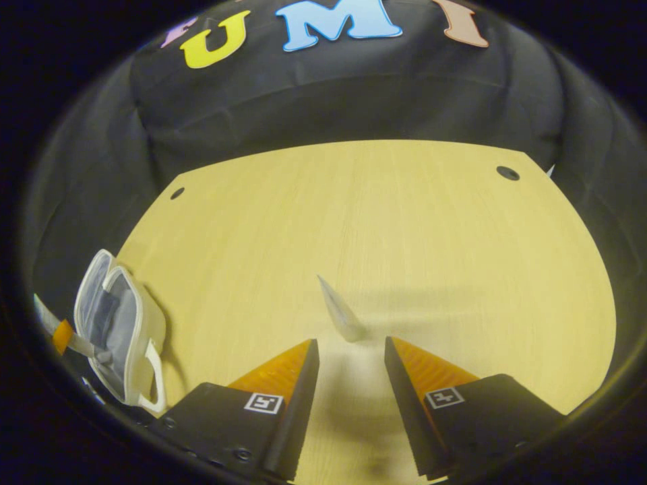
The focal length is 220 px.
Compute the depth of the table near [387, 215] in camera coordinates. [centimeters] Roughly is fine. Reply in plain English.
About 30cm from the camera.
What distance separates the spot at [464, 225] from the camera, in centimeters? Roughly is fine. Reply in plain English.
Around 25cm.
Quick one: depth of the spot at [457, 126], in centimeters? Roughly is fine. Reply in plain English.
It's 47cm away.
How far is the spot at [489, 178] from me, looking through this camera, in centimeters? Roughly is fine. Reply in plain English.
That's 30cm.
Estimate how far from the lens the spot at [284, 221] is. [centimeters] Roughly is fine. Reply in plain English.
The spot at [284, 221] sits about 34cm away.
How far away from the viewer does the spot at [490, 209] sit, in centimeters? Roughly is fine. Reply in plain English.
I'd estimate 26cm.
Guess how far the spot at [406, 238] is from the lens. [centimeters] Roughly is fine. Reply in plain English.
26cm, roughly.
